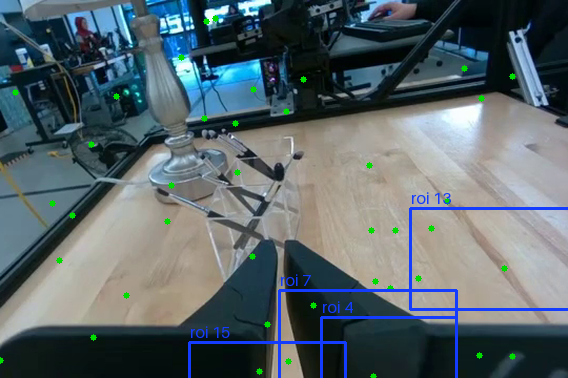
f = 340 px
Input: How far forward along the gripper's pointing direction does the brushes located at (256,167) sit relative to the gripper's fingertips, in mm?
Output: ~277 mm
